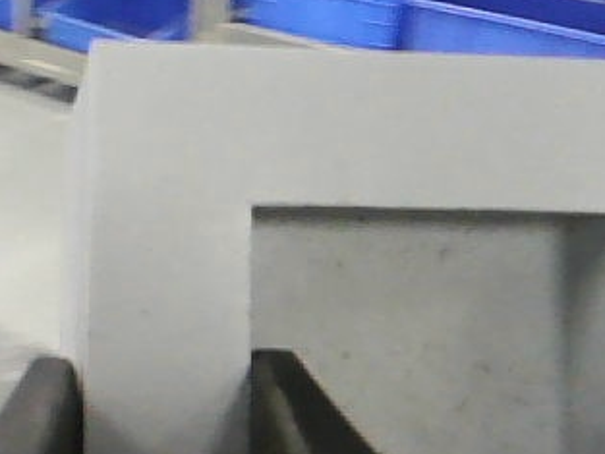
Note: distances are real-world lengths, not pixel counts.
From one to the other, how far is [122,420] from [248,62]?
0.150ft

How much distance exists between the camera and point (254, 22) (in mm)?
2583

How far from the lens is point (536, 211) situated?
121mm

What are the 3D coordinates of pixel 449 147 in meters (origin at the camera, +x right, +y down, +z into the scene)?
(0.018, -0.010, 0.121)

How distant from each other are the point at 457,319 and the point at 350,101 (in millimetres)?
32

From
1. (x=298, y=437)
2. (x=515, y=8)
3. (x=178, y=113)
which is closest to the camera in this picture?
(x=298, y=437)

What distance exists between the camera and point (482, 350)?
0.420ft

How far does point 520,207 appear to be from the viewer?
0.397 feet

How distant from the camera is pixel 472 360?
128mm

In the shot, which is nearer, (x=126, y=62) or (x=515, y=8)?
(x=126, y=62)

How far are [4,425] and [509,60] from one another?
0.07 m

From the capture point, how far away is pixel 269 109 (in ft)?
0.38

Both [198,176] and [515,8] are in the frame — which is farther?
[515,8]

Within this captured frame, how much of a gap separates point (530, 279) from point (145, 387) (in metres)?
0.05

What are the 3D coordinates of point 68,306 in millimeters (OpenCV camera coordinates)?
(-34, 12, 136)

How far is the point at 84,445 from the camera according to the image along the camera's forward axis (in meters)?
0.11

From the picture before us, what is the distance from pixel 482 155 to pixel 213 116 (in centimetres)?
3.3

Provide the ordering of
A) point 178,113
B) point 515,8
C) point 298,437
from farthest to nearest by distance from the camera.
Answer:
1. point 515,8
2. point 178,113
3. point 298,437

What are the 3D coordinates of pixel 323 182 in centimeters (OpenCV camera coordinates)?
(0.3, -0.5, 11.8)

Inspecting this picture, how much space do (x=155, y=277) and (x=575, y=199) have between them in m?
0.05

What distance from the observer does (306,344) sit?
0.410 ft

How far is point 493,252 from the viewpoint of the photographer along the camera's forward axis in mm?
128

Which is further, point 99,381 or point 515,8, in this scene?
point 515,8
